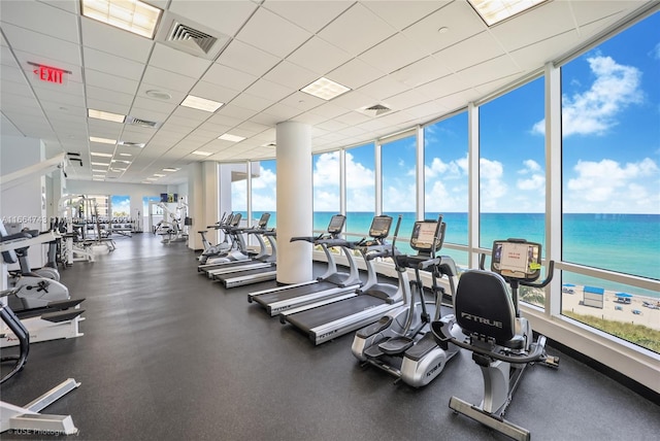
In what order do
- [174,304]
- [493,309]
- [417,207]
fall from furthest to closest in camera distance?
[417,207] > [174,304] > [493,309]

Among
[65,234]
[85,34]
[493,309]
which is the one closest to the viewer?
[493,309]

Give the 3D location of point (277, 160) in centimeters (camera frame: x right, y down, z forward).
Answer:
(-102, -118, 545)

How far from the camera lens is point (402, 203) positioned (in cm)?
687

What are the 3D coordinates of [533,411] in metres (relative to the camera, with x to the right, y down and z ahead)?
(1.53, 1.44, 2.09)

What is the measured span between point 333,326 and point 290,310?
83cm

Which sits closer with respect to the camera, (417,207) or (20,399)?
(20,399)

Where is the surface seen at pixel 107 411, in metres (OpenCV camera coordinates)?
(-1.67, 1.43, 2.09)

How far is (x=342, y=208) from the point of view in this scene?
24.5ft

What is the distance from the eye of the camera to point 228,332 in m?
3.49

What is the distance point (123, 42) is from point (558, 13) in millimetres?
4063

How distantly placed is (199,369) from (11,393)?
1441 millimetres

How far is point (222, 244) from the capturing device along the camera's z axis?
328 inches

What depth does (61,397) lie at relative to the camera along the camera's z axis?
2.24 m

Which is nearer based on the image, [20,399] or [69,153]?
[20,399]

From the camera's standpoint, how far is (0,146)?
612 centimetres

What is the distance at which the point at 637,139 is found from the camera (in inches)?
129

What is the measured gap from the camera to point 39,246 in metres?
6.81

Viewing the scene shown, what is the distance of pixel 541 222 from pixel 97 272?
902 cm

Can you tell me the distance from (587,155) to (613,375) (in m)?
2.83

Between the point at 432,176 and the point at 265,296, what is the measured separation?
12.8 feet

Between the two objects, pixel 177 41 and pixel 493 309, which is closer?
pixel 493 309

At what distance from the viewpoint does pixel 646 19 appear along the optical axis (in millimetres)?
2412
